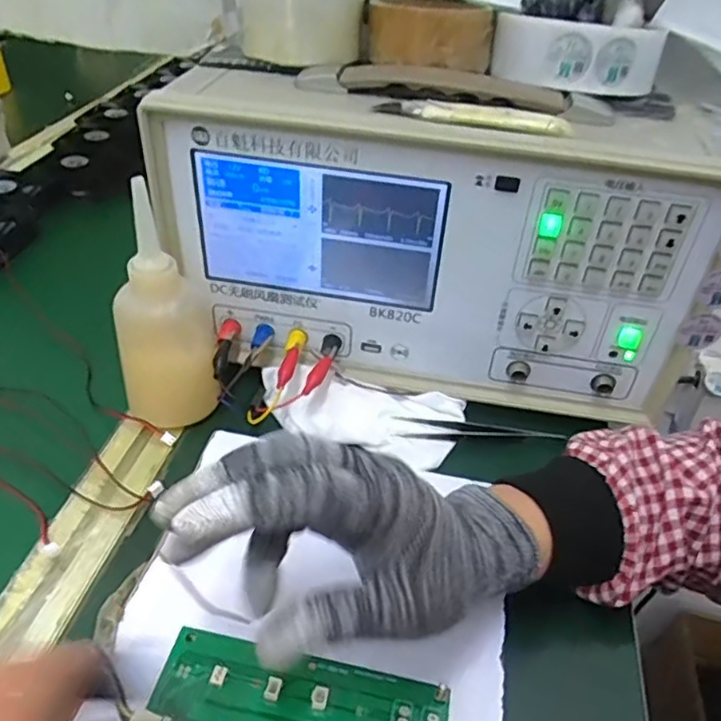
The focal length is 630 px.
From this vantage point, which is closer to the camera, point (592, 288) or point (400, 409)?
point (592, 288)

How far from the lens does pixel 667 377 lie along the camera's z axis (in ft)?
1.361

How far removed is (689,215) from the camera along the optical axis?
0.356 m

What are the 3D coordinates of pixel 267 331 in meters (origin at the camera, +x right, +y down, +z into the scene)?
(-0.067, -0.020, 0.459)

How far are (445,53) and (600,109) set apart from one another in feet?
0.337

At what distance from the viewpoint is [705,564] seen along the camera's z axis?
338mm

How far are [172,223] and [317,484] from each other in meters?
0.258

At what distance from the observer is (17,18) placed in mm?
562

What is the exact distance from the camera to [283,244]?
418mm

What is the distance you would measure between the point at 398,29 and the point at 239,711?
39.2cm

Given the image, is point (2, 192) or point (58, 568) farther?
point (2, 192)

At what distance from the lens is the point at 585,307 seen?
401 millimetres

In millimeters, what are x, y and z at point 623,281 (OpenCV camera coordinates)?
(159, -47, 380)

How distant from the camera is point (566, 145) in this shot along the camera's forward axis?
34.3 centimetres

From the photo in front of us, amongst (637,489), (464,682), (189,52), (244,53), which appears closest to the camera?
(464,682)

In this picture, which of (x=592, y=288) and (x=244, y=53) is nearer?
(x=592, y=288)

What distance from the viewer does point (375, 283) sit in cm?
42.2

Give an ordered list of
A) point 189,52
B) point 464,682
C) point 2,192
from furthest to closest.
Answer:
1. point 2,192
2. point 189,52
3. point 464,682

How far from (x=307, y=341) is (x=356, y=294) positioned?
55 mm

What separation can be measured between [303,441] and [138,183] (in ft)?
0.654

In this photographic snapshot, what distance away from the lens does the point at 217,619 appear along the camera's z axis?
313mm

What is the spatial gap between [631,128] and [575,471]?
211mm

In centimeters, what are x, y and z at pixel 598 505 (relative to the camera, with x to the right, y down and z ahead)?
(13.9, 8.5, 36.1)
